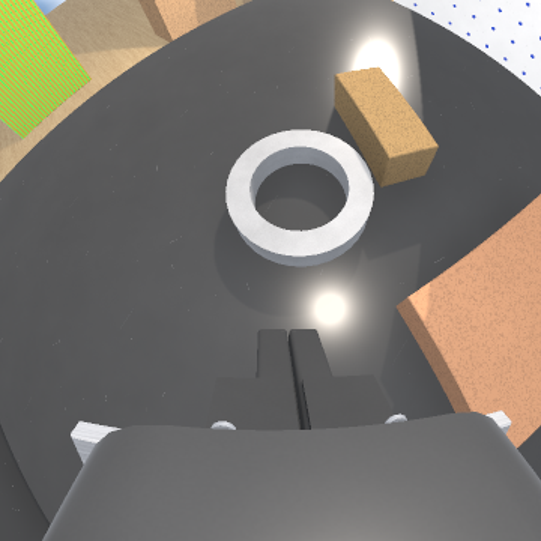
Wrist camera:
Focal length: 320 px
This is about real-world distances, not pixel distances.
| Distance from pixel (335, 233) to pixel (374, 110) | 11 cm |
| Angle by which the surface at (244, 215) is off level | 0 deg |
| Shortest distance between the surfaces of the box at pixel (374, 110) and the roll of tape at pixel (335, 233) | 1 cm |
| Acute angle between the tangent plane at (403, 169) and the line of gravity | 0 deg |
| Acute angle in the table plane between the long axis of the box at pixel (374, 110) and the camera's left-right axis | 74 deg |
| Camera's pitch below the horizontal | 72 deg |
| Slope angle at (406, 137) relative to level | 0 deg |
